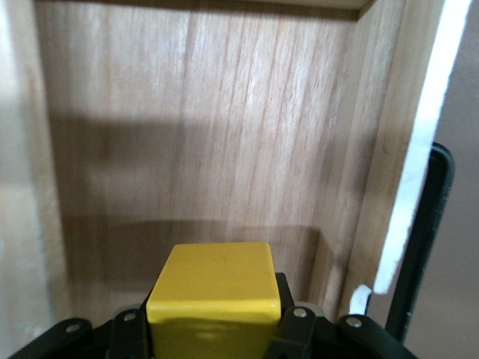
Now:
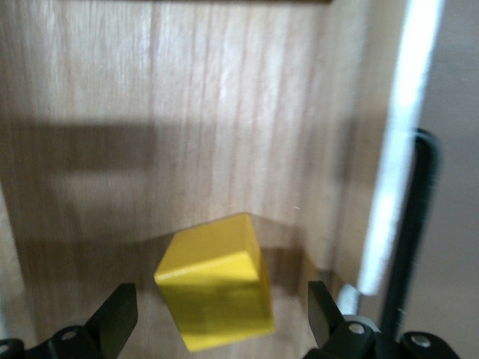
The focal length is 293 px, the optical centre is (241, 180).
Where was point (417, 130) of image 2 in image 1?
[434, 144]
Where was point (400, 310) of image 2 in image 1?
[408, 313]
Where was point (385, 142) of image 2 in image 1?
[405, 155]
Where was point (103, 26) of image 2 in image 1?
[143, 32]
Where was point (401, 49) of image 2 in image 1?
[426, 71]
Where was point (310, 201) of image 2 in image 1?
[325, 206]
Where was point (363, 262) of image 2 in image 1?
[378, 263]
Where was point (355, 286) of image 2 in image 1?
[371, 288]
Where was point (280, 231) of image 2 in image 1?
[296, 232]
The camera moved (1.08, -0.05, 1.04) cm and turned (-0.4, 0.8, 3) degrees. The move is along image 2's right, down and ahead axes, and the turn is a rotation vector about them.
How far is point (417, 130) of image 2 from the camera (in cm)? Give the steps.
Same point in image 1: (434, 144)
Lens distortion: small
Corrected for the turn = (434, 144) rotated by (0.4, -0.8, -3) degrees = (426, 132)
Shift in x = 426 − 417 = 9 px, too small to triangulate
Estimated depth ≈ 13.1 cm
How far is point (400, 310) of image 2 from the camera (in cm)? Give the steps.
Same point in image 1: (408, 313)
Lens distortion: small
Corrected for the turn = (408, 313) rotated by (0.4, -0.8, -3) degrees = (409, 301)
Shift in x = 409 − 400 = 9 px, too small to triangulate
Estimated depth ≈ 16.6 cm
